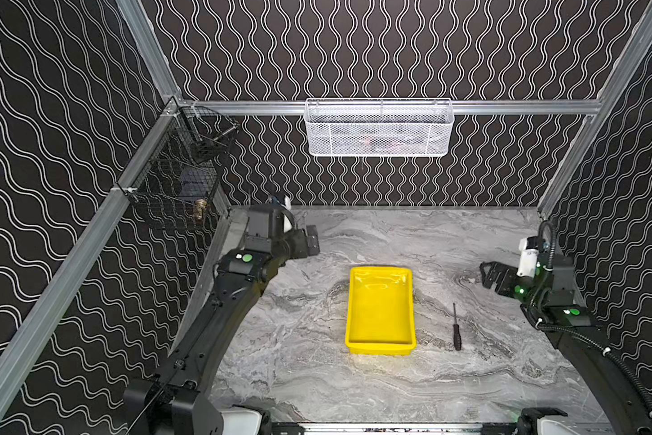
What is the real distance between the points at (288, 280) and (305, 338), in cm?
19.7
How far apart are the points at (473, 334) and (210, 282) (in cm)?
79.5
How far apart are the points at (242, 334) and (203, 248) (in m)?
0.37
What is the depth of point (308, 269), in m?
1.07
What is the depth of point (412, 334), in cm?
85.4
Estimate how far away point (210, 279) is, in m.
1.04
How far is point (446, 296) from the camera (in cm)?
100.0
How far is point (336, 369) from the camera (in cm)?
87.3
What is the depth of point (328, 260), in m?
1.09
